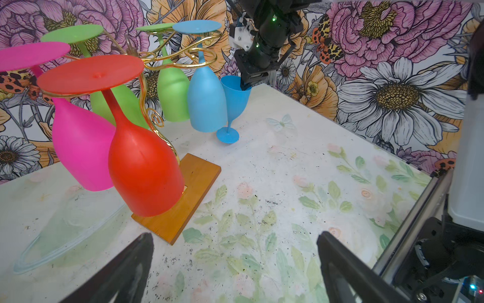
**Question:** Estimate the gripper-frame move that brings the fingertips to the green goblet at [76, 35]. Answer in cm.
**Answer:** left: 21.6 / up: 11.0 / forward: 21.4

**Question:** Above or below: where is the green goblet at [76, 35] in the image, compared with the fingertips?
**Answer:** above

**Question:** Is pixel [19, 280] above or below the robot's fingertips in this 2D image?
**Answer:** below

